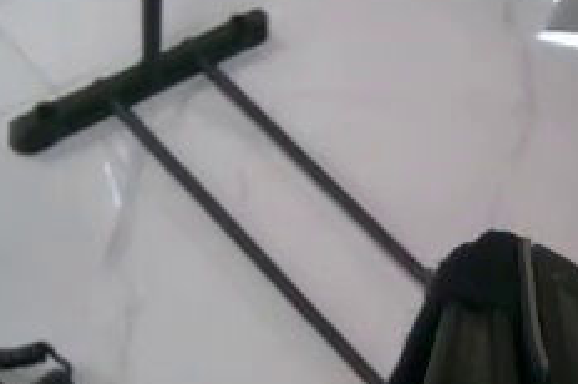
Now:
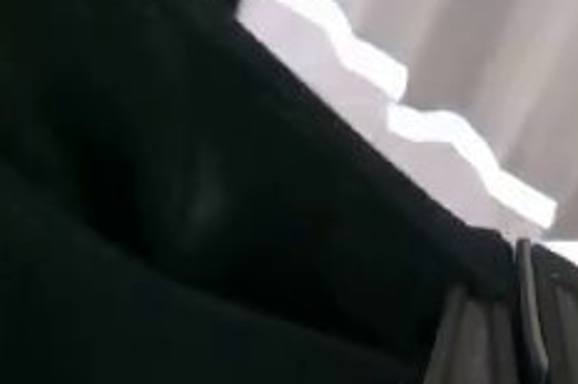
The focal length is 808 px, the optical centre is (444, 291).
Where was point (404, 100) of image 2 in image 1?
out of view
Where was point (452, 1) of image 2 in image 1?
out of view
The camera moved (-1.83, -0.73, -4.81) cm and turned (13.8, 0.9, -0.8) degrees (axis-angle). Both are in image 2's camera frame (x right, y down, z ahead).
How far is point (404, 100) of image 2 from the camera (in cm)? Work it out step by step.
Match in image 1: out of view, so can't triangulate
Depth ≈ 166.6 cm
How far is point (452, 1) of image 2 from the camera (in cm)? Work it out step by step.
Match in image 1: out of view, so can't triangulate
Depth ≈ 152.6 cm
